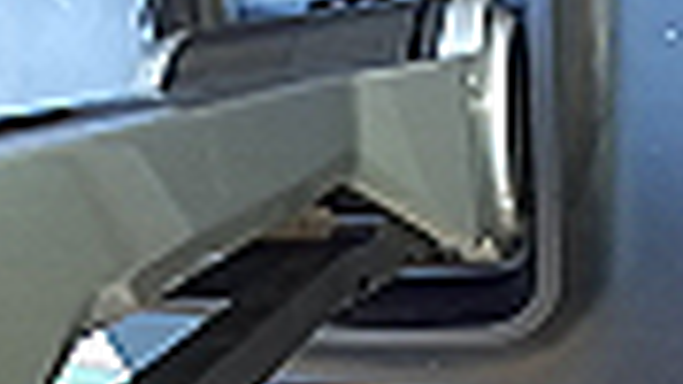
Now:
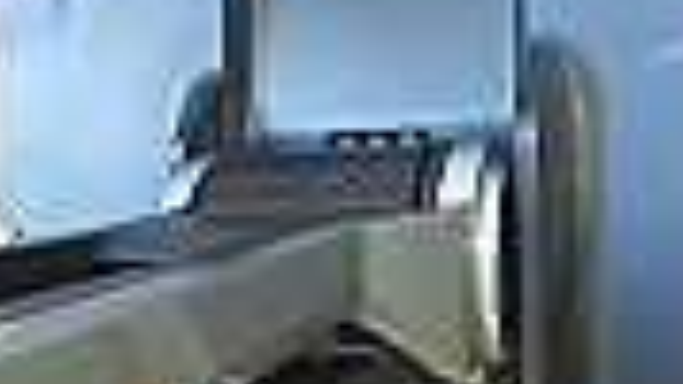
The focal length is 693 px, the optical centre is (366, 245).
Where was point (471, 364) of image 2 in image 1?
[482, 233]
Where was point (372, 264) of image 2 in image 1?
[365, 122]
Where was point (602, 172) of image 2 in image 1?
[621, 15]
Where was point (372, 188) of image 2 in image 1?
[362, 48]
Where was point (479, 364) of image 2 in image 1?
[490, 234]
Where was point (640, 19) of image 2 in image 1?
out of view
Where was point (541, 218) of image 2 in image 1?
[554, 71]
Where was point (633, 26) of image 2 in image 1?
out of view
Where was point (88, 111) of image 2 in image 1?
out of view
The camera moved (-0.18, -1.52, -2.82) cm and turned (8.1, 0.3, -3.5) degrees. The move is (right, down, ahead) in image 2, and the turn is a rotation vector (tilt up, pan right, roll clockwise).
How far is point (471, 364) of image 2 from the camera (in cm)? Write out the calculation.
In image 1: (482, 233)
Lens distortion: small
Without the rotation = (482, 233) rotated by (-8.1, -0.3, 3.5) degrees = (477, 338)
Shift in y = 338 - 364 = -26 px
Pixels from centre = 338 - 245 = 93 px
Depth = (focal length * move down - pixels from centre * move ahead) / shift = (693 * (-1.52) - 93 * (-2.82)) / (-26) = (-1053.36 - (-262.26)) / (-26) = -791.1 / (-26) = 30.4 cm
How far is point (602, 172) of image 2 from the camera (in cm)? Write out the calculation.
In image 1: (621, 15)
Lens distortion: small
Without the rotation = (621, 15) rotated by (-8.1, -0.3, 3.5) degrees = (618, 135)
Shift in y = 135 - 172 = -37 px
Pixels from centre = 135 - 245 = -110 px
Depth = (focal length * move down - pixels from centre * move ahead) / shift = (693 * (-1.52) - (-110) * (-2.82)) / (-37) = (-1053.36 - 310.2) / (-37) = -1363.56 / (-37) = 36.9 cm
